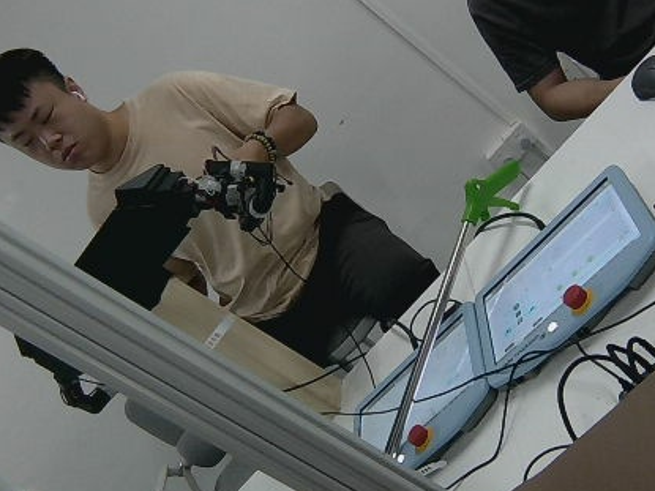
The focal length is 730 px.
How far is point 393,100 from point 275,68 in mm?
404

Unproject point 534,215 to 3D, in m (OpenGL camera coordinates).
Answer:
(0.339, 0.049, -1.173)

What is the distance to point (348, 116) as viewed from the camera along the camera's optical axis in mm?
2457

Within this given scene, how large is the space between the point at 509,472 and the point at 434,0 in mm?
1785

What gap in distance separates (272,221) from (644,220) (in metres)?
0.97

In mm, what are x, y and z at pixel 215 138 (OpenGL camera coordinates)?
(-249, 240, -1652)

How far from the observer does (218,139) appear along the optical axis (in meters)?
1.65

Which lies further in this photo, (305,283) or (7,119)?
(305,283)

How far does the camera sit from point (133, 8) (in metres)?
2.33

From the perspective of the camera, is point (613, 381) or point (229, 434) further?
point (613, 381)

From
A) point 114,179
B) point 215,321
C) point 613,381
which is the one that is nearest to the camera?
point 613,381

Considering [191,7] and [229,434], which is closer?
[229,434]

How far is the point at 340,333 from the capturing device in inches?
66.90

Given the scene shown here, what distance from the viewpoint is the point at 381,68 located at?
7.826 ft

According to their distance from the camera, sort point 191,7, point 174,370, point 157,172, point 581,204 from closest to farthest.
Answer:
1. point 174,370
2. point 581,204
3. point 157,172
4. point 191,7

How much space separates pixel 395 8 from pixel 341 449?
193.5 centimetres

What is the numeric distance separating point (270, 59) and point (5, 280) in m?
1.94

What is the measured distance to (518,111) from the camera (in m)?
2.43

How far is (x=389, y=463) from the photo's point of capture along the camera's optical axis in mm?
644

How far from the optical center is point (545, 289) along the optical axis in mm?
968

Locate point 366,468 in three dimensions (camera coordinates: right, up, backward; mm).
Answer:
(34, -191, -632)

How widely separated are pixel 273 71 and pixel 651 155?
1.62m

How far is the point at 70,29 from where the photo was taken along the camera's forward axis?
2.37 metres
